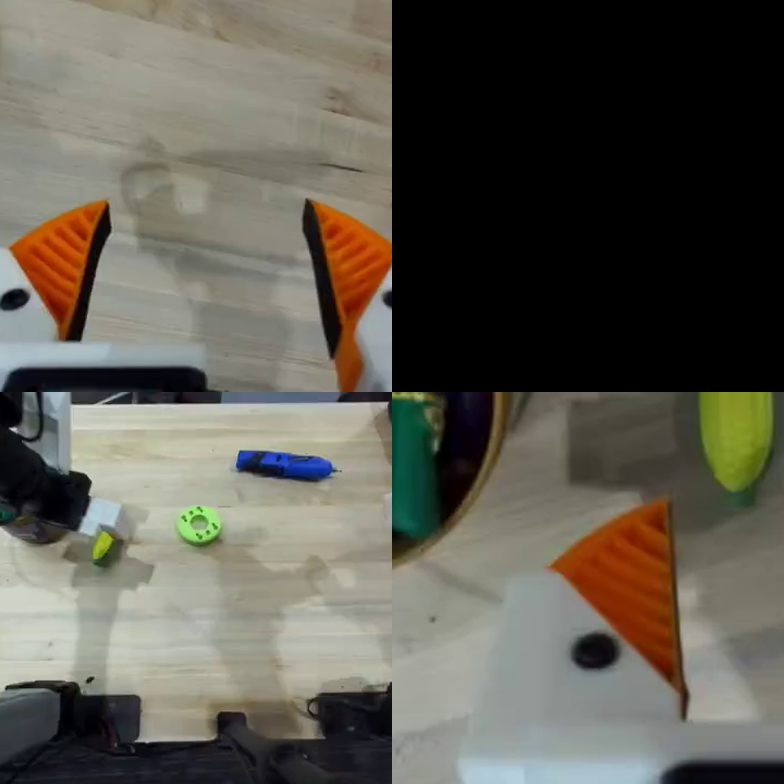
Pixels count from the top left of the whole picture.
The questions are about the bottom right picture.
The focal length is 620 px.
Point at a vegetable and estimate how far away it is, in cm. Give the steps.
Pixel: (735, 392)
Opposite edges: (698, 399), (774, 399)
Apparent span = 774 − 698 = 76 px
Real span ≈ 3.4 cm
Depth = focal length × real span ÷ apparent span = 620 × 3.4 ÷ 76 = 27.7 cm
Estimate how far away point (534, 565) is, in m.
0.327
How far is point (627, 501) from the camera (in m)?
0.317
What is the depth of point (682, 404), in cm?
30.1
